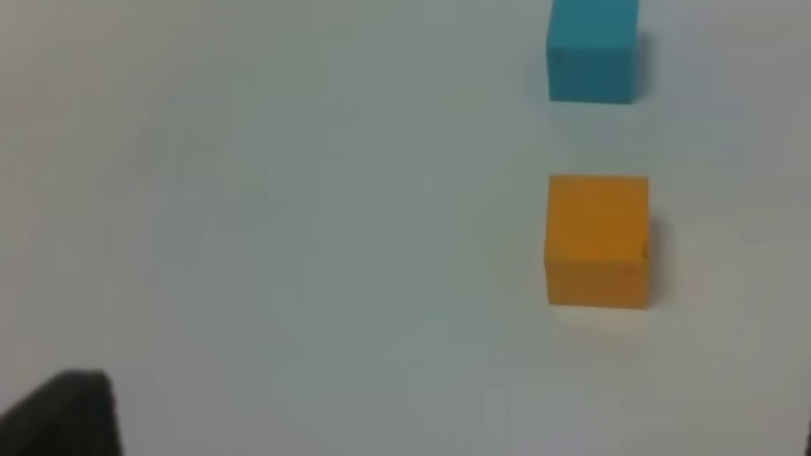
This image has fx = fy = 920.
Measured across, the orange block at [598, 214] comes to 38 millimetres.
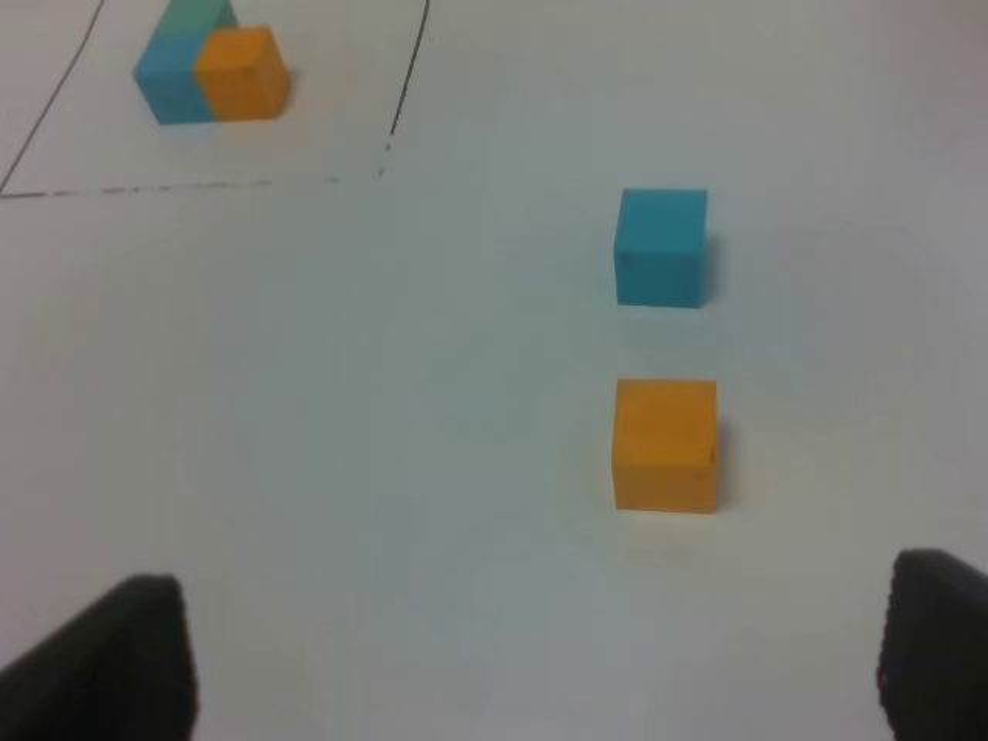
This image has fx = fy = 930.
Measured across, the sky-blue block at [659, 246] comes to 39 millimetres.
